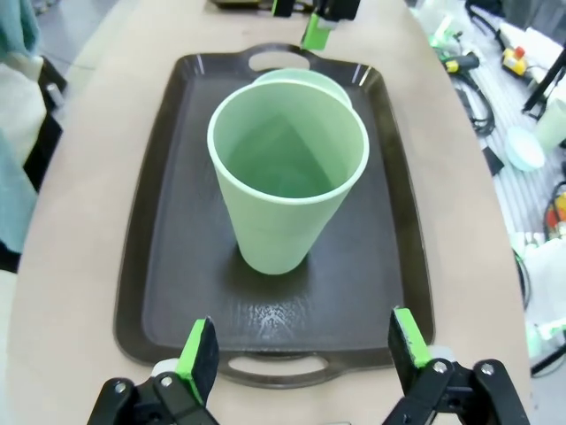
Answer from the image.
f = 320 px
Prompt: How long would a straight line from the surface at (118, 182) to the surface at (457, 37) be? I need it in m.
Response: 0.968 m

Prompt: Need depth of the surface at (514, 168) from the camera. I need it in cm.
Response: 60.0 cm

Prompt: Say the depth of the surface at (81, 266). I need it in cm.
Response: 28.3 cm

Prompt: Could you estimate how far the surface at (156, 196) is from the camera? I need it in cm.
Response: 31.9 cm

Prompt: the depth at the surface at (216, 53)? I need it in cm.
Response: 40.0 cm

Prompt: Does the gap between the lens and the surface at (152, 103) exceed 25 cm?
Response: Yes

